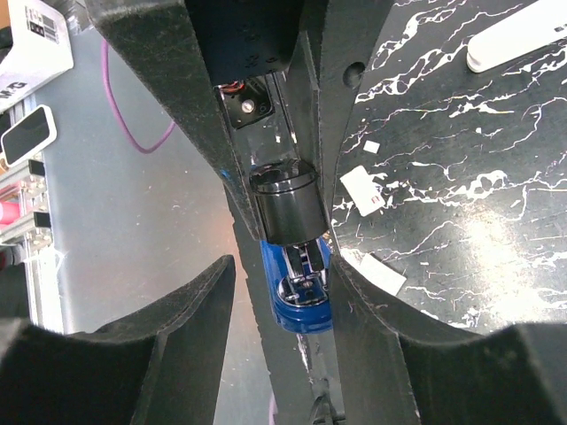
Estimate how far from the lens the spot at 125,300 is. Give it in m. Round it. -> about 0.57 meters
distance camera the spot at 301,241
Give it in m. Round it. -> about 0.13 meters
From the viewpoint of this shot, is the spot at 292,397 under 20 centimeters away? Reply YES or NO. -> NO
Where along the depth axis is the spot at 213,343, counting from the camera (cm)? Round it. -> about 10 centimeters
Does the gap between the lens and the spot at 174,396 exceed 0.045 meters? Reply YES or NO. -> YES
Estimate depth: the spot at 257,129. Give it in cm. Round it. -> about 51 centimeters
